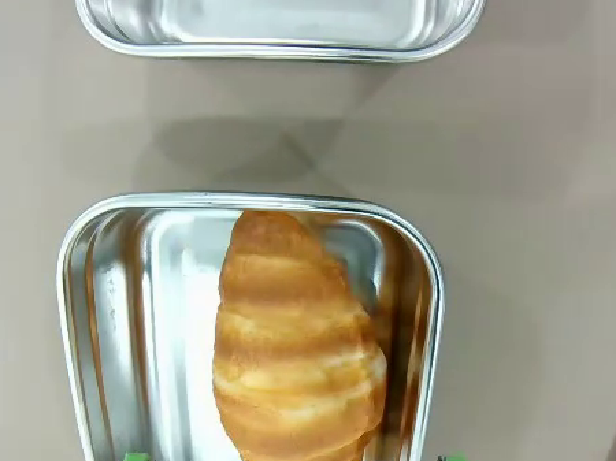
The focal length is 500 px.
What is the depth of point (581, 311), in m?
0.203
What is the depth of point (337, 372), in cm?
17.7
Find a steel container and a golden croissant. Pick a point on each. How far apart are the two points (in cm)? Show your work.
Steel container: at (77, 352), depth ≈ 16.6 cm
Golden croissant: at (296, 363), depth ≈ 17.4 cm
Offset across the image ≈ 7.9 cm
Depth offset = 17.4 - 16.6 = 0.8 cm
Distance = sqrt(offset across the image^2 + depth offset^2) = sqrt(7.9^2 + 0.8^2) = 7.9 cm
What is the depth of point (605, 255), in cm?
19.3
